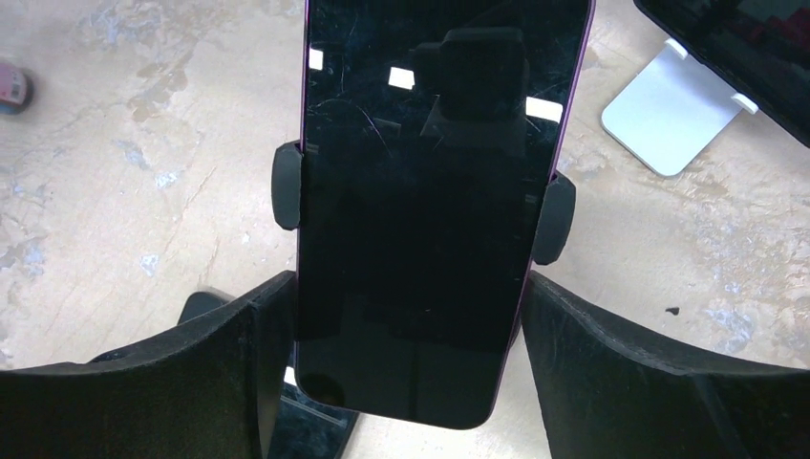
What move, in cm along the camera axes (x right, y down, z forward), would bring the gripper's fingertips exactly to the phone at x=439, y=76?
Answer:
0.9, -5.6, -4.4
